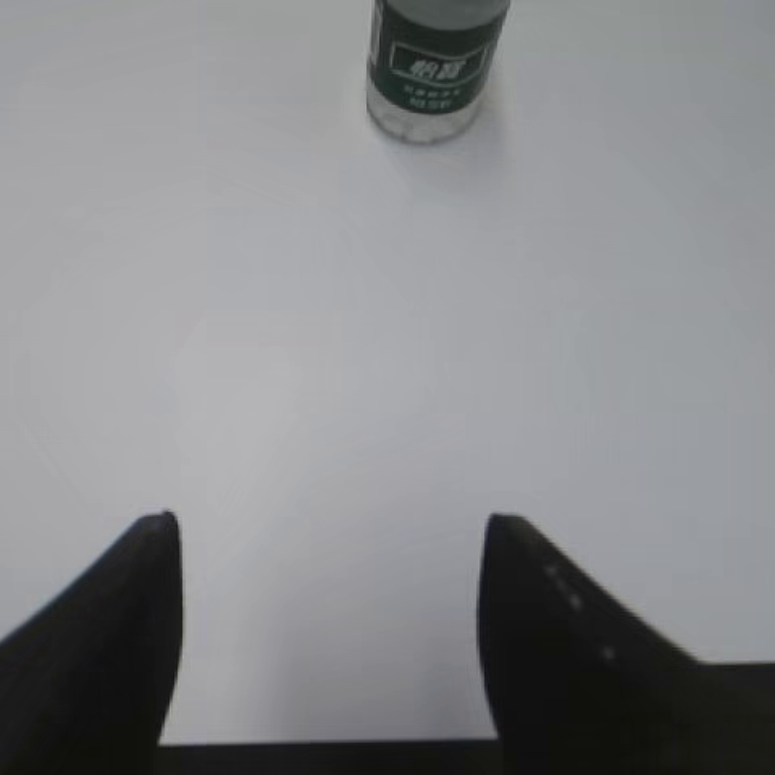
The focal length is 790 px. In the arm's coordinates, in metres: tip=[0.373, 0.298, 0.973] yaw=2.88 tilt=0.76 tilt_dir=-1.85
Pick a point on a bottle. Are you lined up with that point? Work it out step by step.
Bottle: at (433, 47)
Going straight down, the gripper lands at: (310, 650)
Offset right in the image ≈ 0.048 m
Offset up in the image ≈ 0.237 m
Image right, in the arm's axes = (cos(yaw), sin(yaw)) = (cos(2.88), sin(2.88)) = (-0.966, 0.259)
Image up, in the arm's axes = (-sin(yaw), cos(yaw)) = (-0.259, -0.966)
Move = offset right × image right + offset up × image up = 0.048 × (-0.966, 0.259) + 0.237 × (-0.259, -0.966) = (-0.108, -0.217) m
Target = tip + move = (0.373, 0.298) + (-0.108, -0.217) = (0.265, 0.081) m
Length of the move = √((-0.108)² + (-0.217)²) = 0.242 m
Lined up (within 0.02 m)? 0.242 ≥ 0.02, so no
